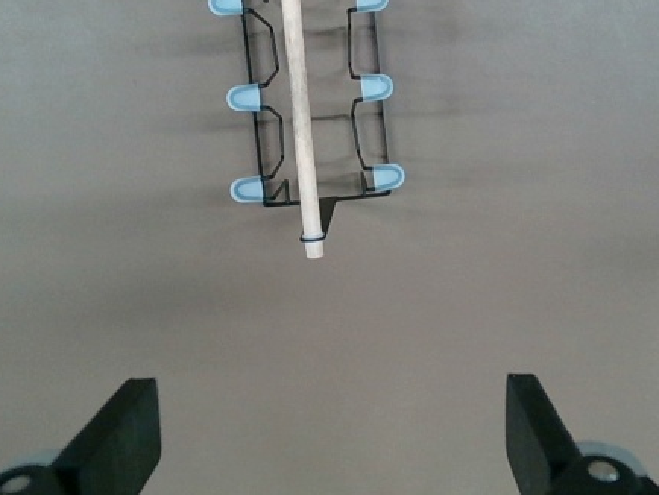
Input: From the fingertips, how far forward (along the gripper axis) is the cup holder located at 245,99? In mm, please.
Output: 298 millimeters.
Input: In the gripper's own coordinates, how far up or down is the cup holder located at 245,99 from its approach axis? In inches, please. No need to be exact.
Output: Up by 3 inches.
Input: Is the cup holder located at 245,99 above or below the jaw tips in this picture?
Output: Above.
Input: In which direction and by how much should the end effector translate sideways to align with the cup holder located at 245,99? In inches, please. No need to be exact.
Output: Left by 3 inches.
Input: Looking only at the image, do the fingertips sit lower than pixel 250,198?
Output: Yes.
